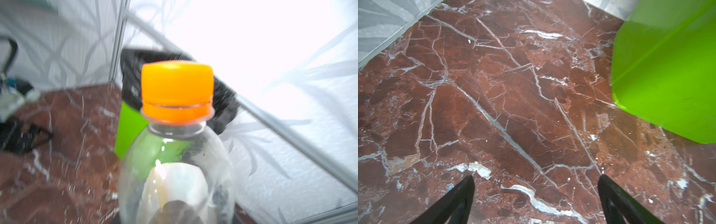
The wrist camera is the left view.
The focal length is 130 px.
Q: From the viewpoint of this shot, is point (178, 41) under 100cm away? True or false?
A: true
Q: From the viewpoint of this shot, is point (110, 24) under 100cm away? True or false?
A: true
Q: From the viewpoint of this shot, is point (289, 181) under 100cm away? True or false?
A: true
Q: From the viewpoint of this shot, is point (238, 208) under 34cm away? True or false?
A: false
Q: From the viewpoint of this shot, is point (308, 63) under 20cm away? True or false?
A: false
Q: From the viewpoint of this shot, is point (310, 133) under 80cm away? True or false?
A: true
